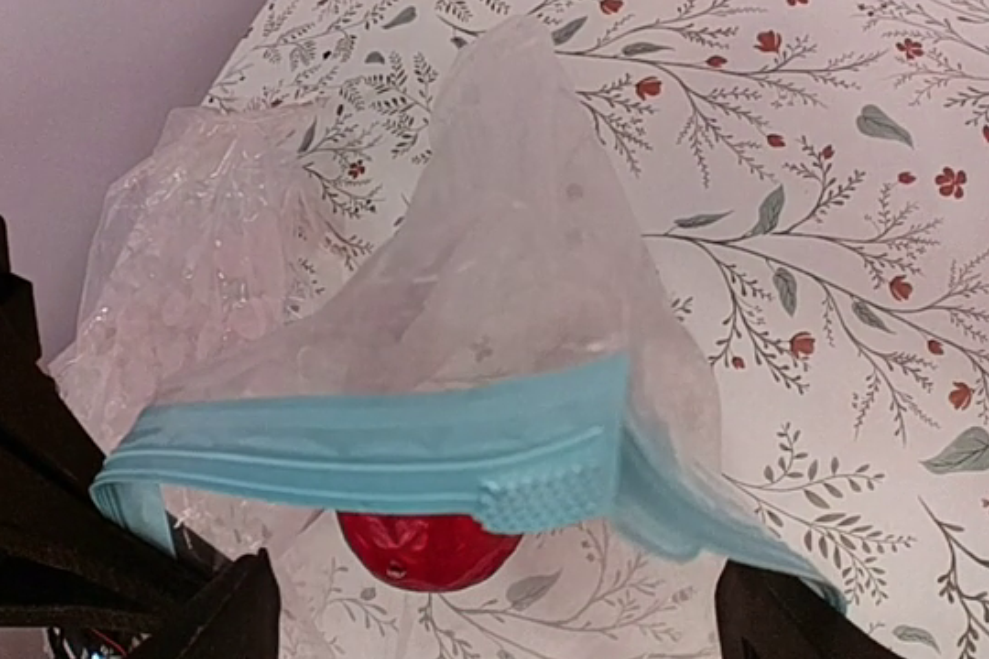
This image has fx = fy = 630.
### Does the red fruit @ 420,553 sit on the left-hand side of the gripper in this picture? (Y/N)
Y

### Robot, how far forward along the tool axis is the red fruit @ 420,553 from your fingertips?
7.6 centimeters

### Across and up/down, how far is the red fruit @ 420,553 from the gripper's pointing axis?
left 2.5 centimeters, down 8.6 centimeters

